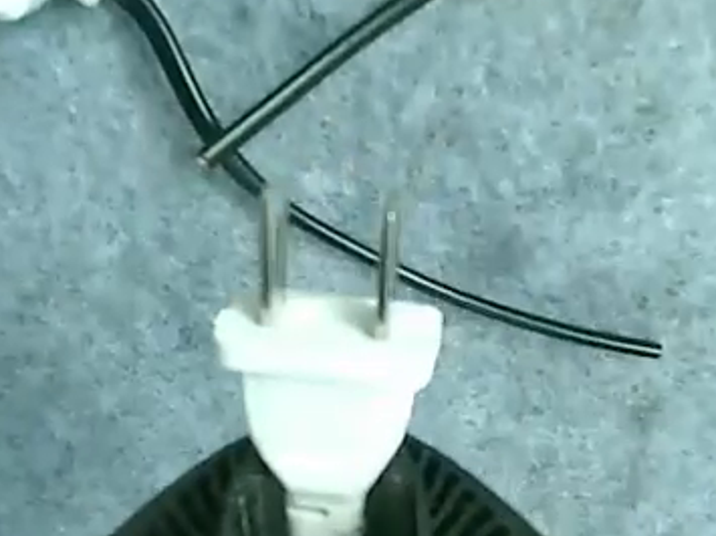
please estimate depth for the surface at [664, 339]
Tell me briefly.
The depth is 18.8 centimetres.
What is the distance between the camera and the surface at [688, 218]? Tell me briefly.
Looks like 17.8 centimetres.
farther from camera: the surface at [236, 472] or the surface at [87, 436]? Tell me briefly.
Farther: the surface at [87, 436]
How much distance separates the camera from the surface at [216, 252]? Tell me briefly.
Somewhere near 18.3 centimetres.
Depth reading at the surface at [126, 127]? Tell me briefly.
I'd estimate 17.4 centimetres.
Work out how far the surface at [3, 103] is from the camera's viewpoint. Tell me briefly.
17.3 centimetres or so.
